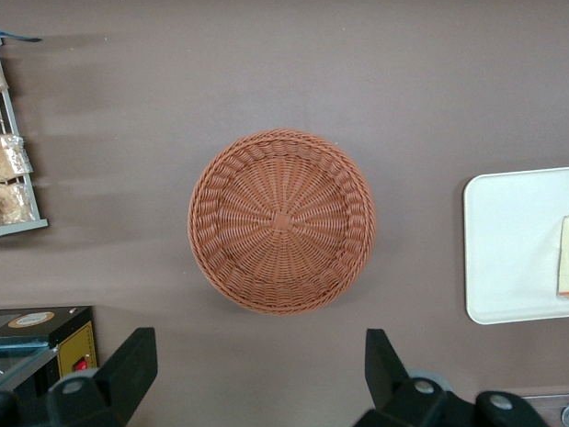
Q: Find any tray and give the pixel. It may not be in the frame, in which case answer 'absent'.
A: (508, 252)
